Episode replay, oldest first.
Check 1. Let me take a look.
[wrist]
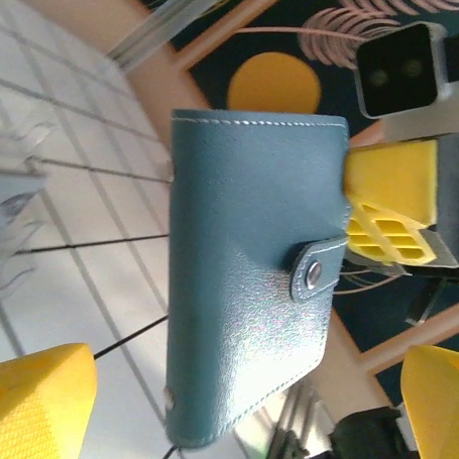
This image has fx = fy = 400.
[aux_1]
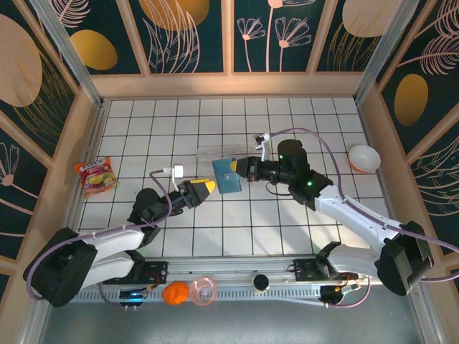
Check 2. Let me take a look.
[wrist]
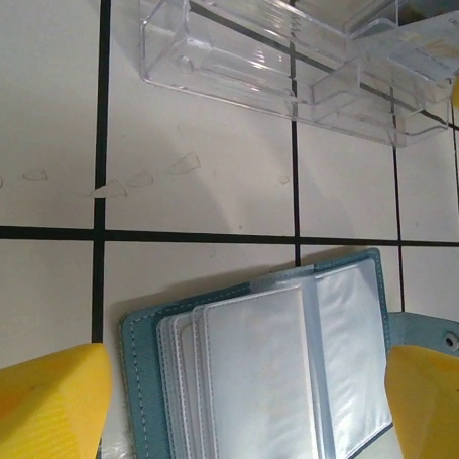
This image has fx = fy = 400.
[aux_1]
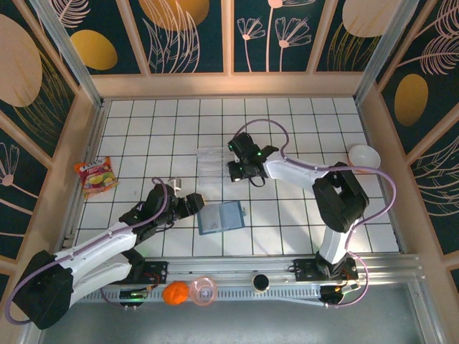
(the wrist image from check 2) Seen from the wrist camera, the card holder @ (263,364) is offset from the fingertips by 0.8 cm to the right.
